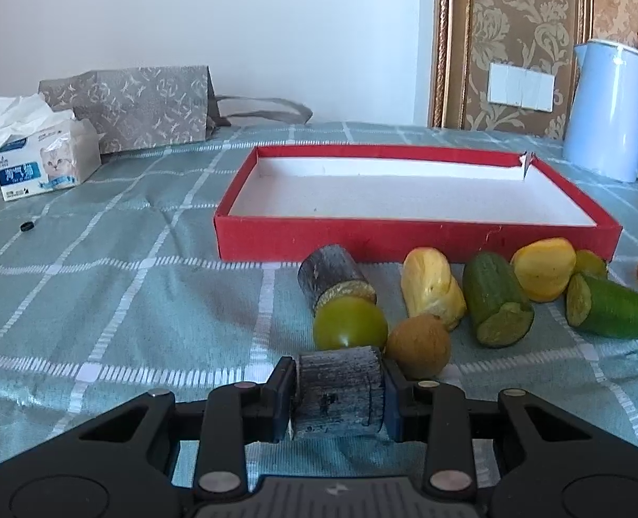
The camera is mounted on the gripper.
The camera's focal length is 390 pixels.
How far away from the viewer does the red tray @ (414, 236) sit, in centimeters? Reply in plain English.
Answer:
The red tray @ (414, 236) lies at roughly 25.0 cm from the camera.
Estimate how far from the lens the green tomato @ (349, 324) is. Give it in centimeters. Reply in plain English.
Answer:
The camera sees the green tomato @ (349, 324) at a depth of 16.8 cm.
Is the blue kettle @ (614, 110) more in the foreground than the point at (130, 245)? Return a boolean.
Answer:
False
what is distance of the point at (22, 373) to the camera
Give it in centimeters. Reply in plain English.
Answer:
In camera coordinates, the point at (22, 373) has a depth of 16.4 cm.
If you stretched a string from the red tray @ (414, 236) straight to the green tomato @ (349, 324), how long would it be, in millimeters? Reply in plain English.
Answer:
The real-world distance between the red tray @ (414, 236) and the green tomato @ (349, 324) is approximately 104 mm.
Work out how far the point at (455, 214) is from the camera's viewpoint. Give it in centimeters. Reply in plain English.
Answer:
The range from the camera to the point at (455, 214) is 33.0 cm.
